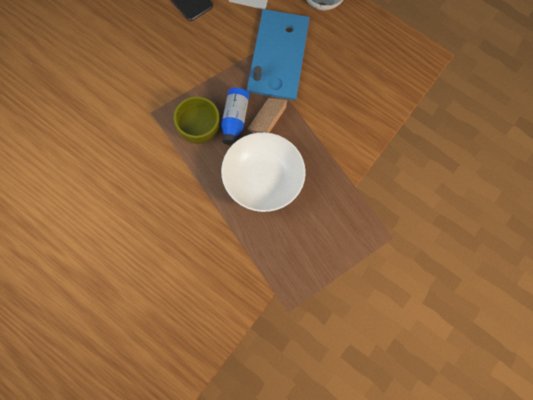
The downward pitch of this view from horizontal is 73°.
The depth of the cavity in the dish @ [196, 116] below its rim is 3.3 centimetres.
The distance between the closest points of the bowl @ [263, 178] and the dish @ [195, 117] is 5.3 centimetres.
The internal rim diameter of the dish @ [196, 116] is 8.5 centimetres.
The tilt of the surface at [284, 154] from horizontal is 44°.
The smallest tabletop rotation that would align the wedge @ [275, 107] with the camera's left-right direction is 59°.
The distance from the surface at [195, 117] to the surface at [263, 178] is 20.2 centimetres.
